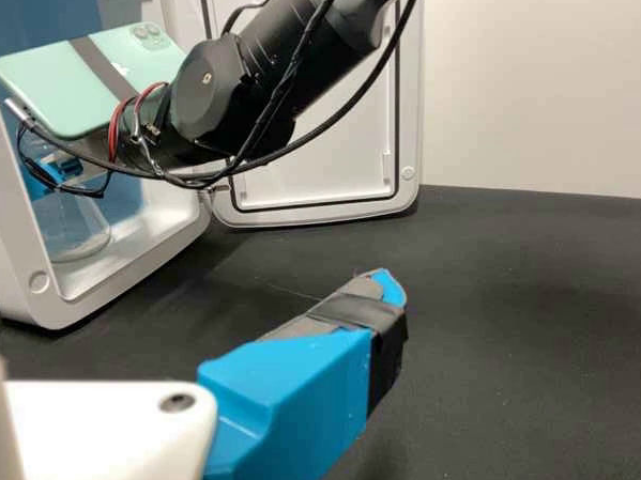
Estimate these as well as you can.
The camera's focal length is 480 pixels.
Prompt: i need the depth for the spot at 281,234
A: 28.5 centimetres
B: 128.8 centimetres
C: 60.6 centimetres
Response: C: 60.6 centimetres

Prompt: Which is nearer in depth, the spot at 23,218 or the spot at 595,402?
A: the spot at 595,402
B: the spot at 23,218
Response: A: the spot at 595,402

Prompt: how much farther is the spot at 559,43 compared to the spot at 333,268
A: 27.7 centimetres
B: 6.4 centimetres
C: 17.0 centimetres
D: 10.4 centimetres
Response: D: 10.4 centimetres

